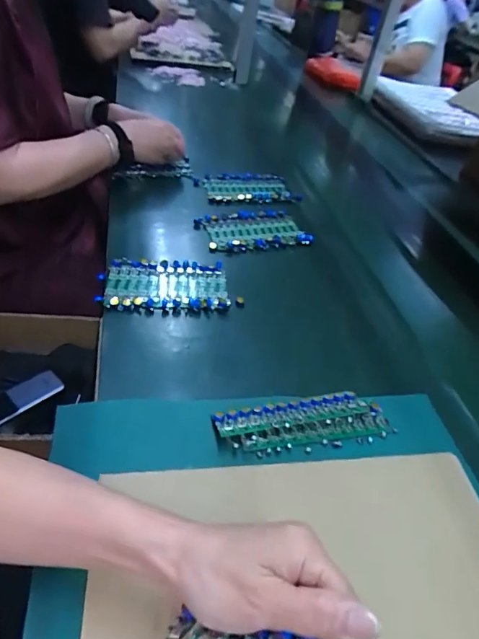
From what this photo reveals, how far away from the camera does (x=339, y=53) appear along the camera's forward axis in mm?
2075

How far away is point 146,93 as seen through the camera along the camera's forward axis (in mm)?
1353

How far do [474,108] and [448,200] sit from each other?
0.769 feet

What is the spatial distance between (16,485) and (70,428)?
138mm

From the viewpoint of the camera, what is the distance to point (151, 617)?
31.4 cm

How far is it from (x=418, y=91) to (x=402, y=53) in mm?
873

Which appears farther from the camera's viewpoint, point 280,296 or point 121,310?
point 280,296

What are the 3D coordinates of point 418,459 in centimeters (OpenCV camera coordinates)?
(17.9, 14.0, 43.7)

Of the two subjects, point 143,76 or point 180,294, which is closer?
point 180,294

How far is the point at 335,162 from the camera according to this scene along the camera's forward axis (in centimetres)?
111.8

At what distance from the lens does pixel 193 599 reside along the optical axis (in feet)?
0.802

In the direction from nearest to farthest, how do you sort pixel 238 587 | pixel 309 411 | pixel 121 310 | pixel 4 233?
pixel 238 587 → pixel 309 411 → pixel 121 310 → pixel 4 233

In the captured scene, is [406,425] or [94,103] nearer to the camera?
[406,425]

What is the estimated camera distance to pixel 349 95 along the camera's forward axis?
148.1cm

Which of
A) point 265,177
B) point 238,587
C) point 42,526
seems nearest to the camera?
point 238,587

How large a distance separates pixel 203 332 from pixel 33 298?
0.339 m

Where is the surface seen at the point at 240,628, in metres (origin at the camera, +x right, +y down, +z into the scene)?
(0.001, 0.164, 0.234)

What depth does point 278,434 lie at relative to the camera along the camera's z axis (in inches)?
17.33

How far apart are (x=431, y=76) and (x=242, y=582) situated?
7.909 ft

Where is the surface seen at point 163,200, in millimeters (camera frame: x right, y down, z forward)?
(-141, -221, 810)

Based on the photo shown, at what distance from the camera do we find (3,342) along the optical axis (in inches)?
28.22

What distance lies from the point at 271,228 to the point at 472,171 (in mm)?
696

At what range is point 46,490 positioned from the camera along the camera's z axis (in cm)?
30.2
